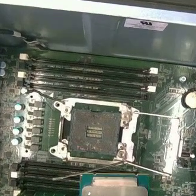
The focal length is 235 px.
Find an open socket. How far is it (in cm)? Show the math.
Location: (93, 128)
Edges: (59, 128), (131, 135)
Apparent span = sqrt((131 - 59)^2 + (135 - 128)^2) = 72 px
Actual span: about 8.7 cm
Distance = focal length * actual span / apparent span = 235 * 8.7 / 72 = 28.4 cm
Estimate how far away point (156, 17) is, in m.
0.134
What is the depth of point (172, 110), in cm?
28.8
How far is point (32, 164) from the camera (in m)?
0.284
